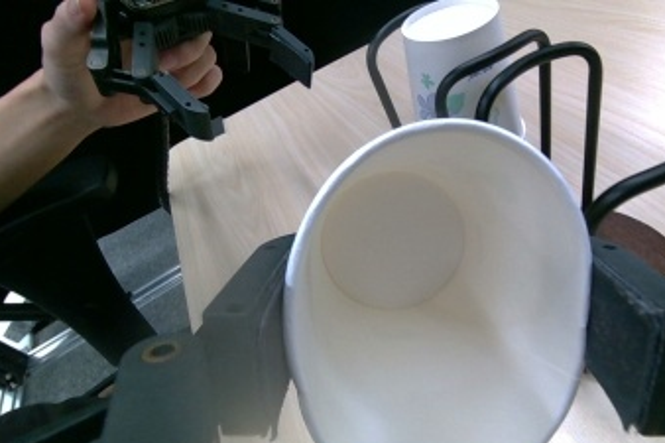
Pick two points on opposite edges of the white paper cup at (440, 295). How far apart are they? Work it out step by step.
Actual size: about 6.0 cm
Edge pixels: (286, 295), (587, 295)
Apparent size = 587 - 286 = 301 px
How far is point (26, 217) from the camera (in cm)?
38.9
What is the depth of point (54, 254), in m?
0.422
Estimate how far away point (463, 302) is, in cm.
13.1
